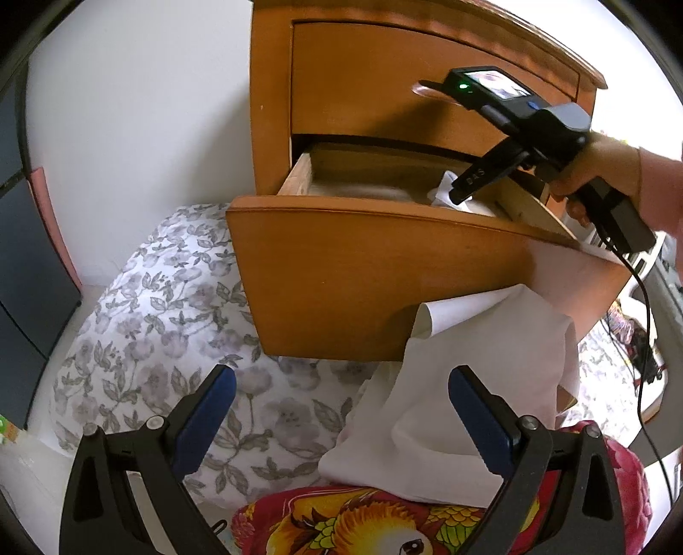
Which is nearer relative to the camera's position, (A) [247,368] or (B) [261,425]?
(B) [261,425]

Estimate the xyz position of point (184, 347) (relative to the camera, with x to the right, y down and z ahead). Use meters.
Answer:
(-0.255, 0.088, 0.367)

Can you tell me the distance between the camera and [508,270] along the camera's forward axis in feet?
0.52

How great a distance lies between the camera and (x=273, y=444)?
0.924ft

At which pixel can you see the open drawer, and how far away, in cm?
(384, 278), 16.9 cm

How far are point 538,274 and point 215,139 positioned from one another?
80.8cm

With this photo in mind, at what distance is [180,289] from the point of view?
45.6 cm

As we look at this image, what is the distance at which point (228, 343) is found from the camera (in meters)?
0.38

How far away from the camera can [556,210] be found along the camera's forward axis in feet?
1.00

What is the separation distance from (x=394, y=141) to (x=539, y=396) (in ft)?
1.35

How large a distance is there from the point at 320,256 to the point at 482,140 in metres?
0.28

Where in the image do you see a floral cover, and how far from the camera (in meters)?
(162, 342), 0.368 meters

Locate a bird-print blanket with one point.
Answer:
(363, 525)

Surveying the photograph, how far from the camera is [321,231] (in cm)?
14.5

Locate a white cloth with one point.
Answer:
[428,398]

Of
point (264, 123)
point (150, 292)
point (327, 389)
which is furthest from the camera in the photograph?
point (150, 292)

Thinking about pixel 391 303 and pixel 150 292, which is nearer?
pixel 391 303

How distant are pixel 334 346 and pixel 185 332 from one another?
306 millimetres

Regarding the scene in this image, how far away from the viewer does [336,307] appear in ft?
0.62

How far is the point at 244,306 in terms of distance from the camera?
1.435 feet

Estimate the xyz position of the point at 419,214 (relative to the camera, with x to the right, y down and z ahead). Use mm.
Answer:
(45, -44, 138)
